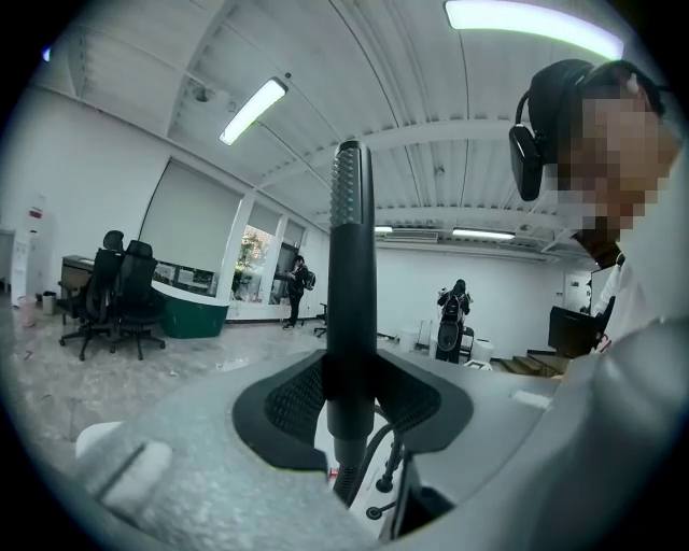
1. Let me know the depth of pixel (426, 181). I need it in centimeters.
Pixel (426, 181) sits about 212.3cm away.
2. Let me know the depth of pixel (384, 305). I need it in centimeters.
Pixel (384, 305) sits about 436.7cm away.
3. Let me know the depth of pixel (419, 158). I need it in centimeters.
Pixel (419, 158) sits about 174.4cm away.
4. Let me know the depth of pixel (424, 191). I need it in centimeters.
Pixel (424, 191) sits about 236.2cm away.
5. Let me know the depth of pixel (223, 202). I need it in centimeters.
Pixel (223, 202) sits about 257.2cm away.
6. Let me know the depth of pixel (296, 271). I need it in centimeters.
Pixel (296, 271) sits about 374.0cm away.
